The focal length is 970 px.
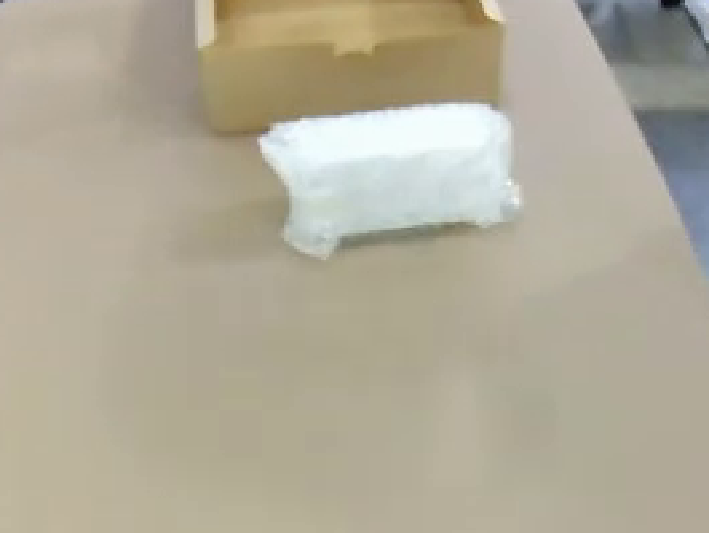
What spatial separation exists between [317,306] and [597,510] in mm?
237

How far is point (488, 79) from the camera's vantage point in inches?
31.10

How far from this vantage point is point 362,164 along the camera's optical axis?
2.188ft

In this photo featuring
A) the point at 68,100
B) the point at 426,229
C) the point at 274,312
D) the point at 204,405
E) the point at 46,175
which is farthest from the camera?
the point at 68,100

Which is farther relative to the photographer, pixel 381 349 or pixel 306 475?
pixel 381 349

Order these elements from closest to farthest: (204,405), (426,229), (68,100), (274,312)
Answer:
1. (204,405)
2. (274,312)
3. (426,229)
4. (68,100)

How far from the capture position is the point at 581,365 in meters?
0.63

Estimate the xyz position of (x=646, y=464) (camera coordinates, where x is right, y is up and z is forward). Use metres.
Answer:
(0.181, -0.118, 0.576)

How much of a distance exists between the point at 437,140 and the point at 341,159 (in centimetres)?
6.8

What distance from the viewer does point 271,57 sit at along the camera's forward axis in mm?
760

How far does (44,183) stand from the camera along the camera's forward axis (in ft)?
2.55

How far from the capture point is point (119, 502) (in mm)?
568

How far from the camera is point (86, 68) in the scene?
2.923 feet

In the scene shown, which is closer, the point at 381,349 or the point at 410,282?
the point at 381,349

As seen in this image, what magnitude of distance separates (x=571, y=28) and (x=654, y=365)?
416 millimetres

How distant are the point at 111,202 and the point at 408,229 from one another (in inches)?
9.23

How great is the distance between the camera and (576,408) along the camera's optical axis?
1.992ft

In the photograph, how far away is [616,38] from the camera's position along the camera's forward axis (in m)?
2.55

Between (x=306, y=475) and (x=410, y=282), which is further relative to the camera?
(x=410, y=282)

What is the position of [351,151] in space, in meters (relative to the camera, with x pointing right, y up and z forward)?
(-0.002, 0.079, 0.667)

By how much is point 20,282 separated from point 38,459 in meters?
0.16

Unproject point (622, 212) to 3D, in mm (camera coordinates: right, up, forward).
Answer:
(204, 45, 733)

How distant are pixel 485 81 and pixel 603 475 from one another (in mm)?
357
